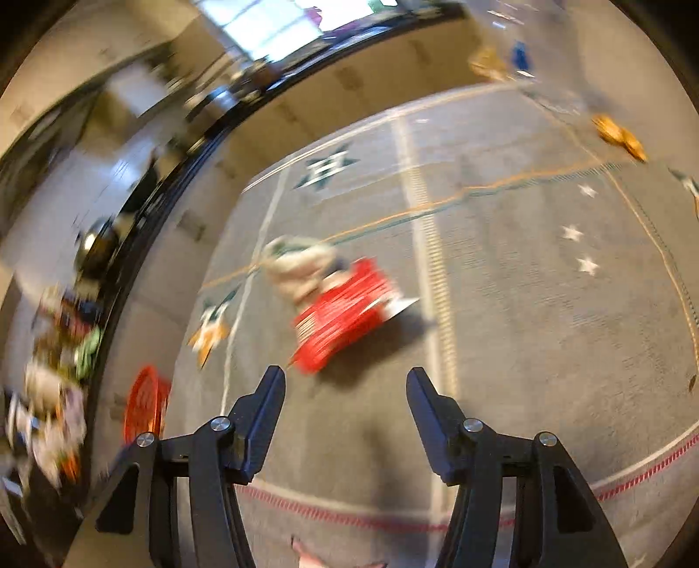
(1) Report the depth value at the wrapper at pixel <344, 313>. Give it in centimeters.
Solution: The wrapper at pixel <344, 313> sits about 17.0 cm away.
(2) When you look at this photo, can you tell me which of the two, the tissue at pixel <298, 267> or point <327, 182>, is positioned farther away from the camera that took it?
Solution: Point <327, 182> is deeper.
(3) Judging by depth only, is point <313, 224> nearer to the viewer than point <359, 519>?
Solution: no
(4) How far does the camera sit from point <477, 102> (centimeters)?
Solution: Somewhere near 27.5 cm.
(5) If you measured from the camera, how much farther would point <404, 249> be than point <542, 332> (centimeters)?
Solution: 8.7 cm more distance.
